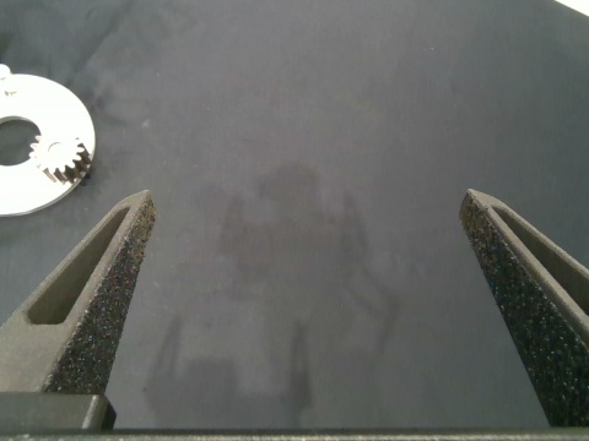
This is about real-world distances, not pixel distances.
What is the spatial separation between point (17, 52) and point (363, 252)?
391 millimetres

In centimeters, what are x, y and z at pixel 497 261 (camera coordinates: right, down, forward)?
(5.4, 1.1, 10.9)

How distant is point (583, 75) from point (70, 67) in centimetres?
59.6

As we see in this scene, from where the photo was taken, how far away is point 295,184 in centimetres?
39.0

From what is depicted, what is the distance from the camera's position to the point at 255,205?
1.231 feet

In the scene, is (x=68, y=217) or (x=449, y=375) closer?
(x=68, y=217)

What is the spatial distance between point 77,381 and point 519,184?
0.472 m

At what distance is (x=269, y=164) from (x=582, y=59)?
435mm

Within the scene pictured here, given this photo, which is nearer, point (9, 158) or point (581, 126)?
point (9, 158)

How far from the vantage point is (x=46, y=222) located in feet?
1.089

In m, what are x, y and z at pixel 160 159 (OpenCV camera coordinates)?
(-0.128, -0.057, 0.370)

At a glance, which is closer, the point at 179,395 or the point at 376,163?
the point at 179,395

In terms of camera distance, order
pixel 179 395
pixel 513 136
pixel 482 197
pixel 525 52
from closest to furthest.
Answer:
pixel 482 197
pixel 179 395
pixel 513 136
pixel 525 52

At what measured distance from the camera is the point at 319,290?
1.191ft

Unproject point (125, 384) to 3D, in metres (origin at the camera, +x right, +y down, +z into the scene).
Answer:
(-0.134, 0.130, 0.307)

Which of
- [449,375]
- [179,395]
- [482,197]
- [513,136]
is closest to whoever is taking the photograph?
[482,197]

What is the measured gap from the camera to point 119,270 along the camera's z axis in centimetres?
9.4

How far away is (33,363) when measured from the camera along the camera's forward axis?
0.065 m

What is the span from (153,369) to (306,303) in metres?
0.139

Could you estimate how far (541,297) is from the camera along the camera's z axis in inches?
3.52

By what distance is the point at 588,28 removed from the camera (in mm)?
543

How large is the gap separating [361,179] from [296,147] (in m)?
0.073

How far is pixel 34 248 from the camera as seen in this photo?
32.4cm
